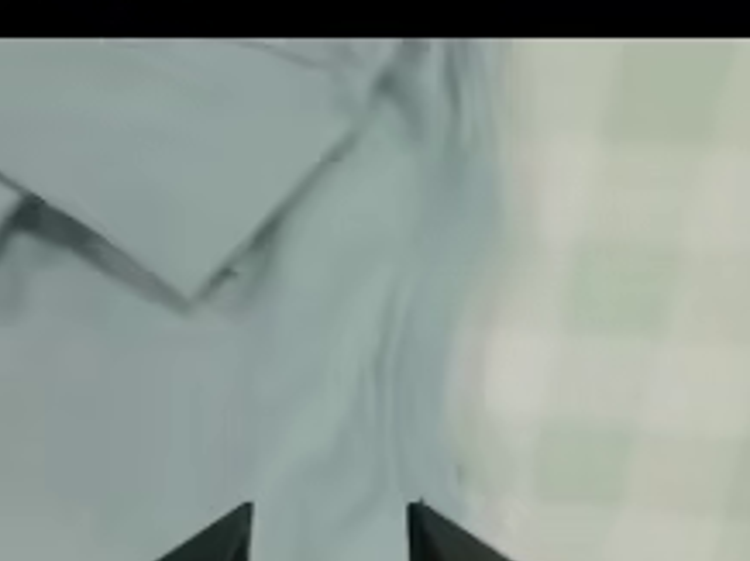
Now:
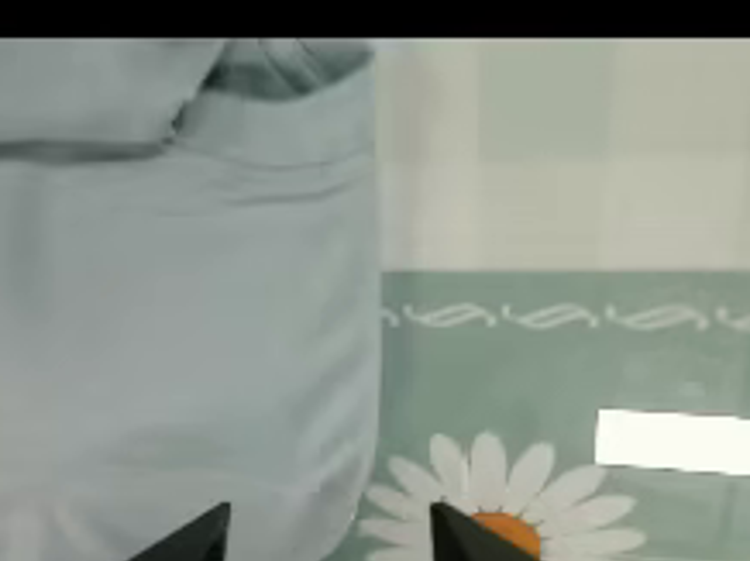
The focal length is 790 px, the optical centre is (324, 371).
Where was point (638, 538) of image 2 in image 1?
out of view
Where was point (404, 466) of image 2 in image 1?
out of view
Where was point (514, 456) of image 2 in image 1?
out of view
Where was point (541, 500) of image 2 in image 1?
out of view
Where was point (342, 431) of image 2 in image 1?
out of view
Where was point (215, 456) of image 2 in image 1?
out of view
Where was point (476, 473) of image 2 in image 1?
out of view
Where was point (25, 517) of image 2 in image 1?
out of view
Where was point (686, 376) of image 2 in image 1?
out of view
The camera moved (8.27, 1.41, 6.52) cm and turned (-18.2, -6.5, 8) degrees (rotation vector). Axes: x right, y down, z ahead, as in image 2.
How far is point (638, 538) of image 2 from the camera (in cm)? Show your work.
In image 1: out of view, so can't triangulate
Depth by eye ≈ 33.6 cm
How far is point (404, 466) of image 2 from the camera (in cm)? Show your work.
In image 1: out of view, so can't triangulate
Depth by eye ≈ 34.1 cm
